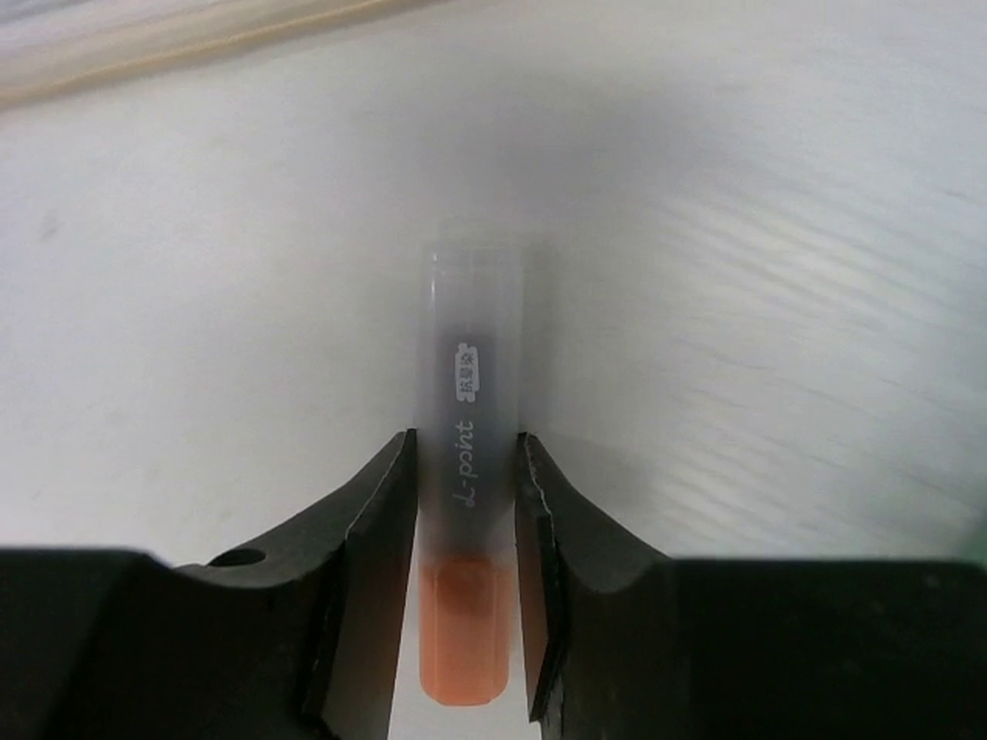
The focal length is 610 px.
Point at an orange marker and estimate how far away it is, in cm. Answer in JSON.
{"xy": [475, 355], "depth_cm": 13.5}
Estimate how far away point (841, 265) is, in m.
0.12
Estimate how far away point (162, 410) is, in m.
0.17
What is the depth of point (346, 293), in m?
0.15
